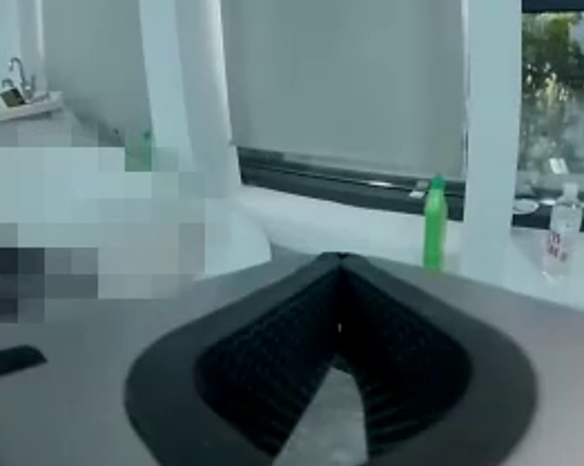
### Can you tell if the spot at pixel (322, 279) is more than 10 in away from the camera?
no

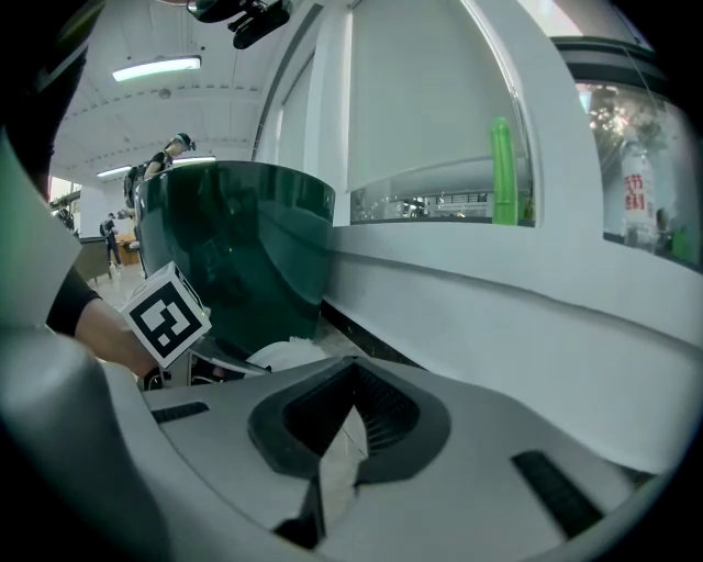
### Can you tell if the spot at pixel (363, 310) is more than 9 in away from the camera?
yes

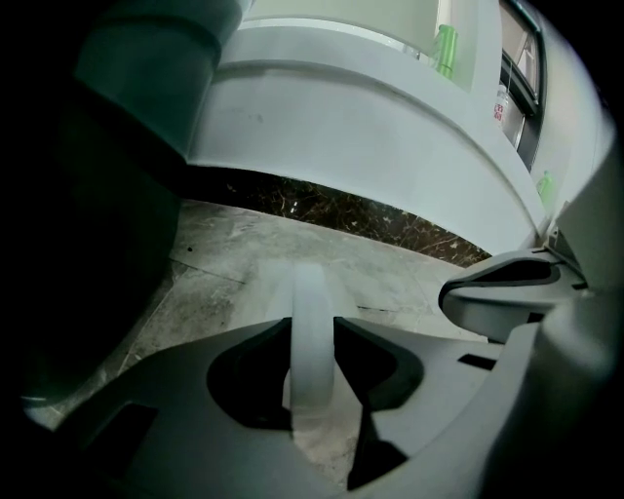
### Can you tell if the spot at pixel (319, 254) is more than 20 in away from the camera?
no

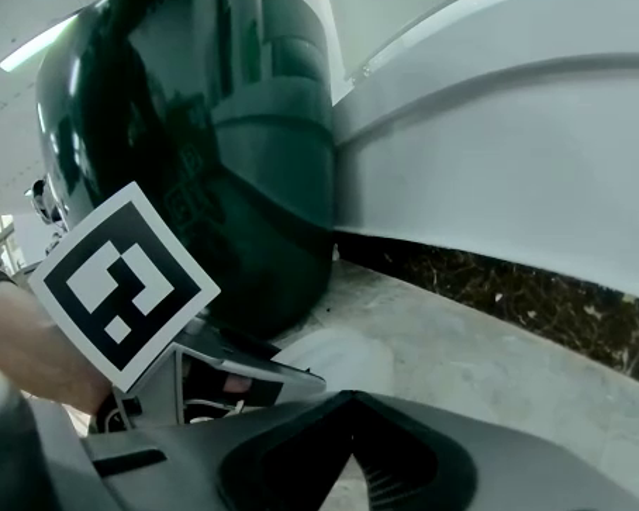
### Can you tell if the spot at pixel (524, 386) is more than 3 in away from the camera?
yes

